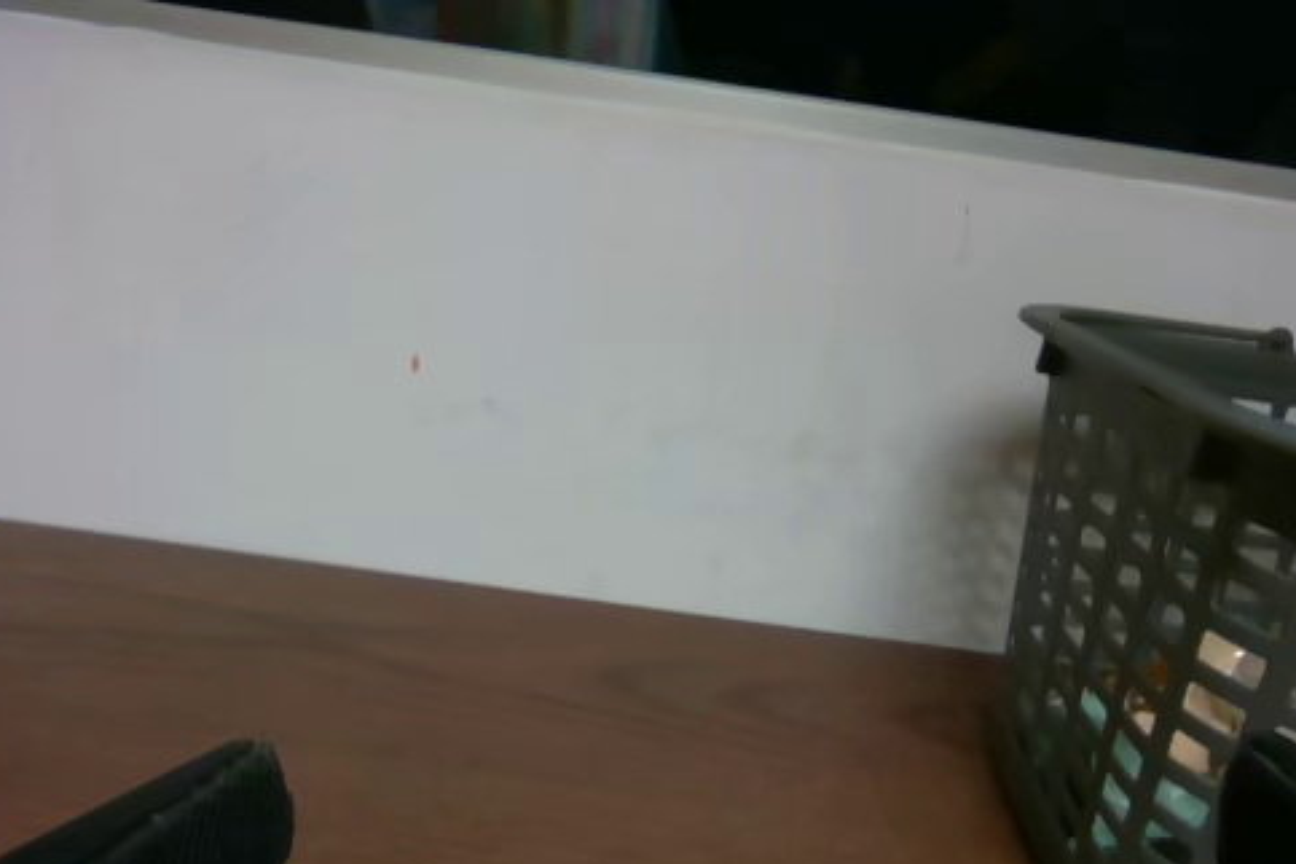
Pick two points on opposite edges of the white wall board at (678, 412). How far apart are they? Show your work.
True span ≈ 35.2 cm
Edge pixels: (652, 604), (718, 120)
Span in the image = sqrt((718 - 652)^2 + (604 - 120)^2) = 488 px
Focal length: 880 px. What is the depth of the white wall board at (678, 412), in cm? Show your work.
Depth = focal length * true span / span in the image = 880 * 35.2 / 488 = 63.5 cm
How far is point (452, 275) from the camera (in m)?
0.601
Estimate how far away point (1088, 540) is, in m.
0.459
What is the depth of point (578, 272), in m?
0.598
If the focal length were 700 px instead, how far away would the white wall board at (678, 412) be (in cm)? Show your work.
Depth = focal length * true span / span in the image = 700 * 35.2 / 488 = 50.5 cm
